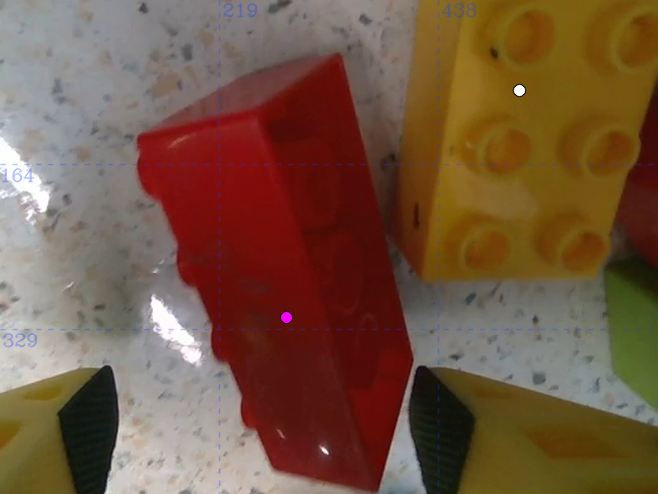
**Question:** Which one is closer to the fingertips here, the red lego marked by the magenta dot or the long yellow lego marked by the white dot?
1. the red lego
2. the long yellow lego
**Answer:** 1

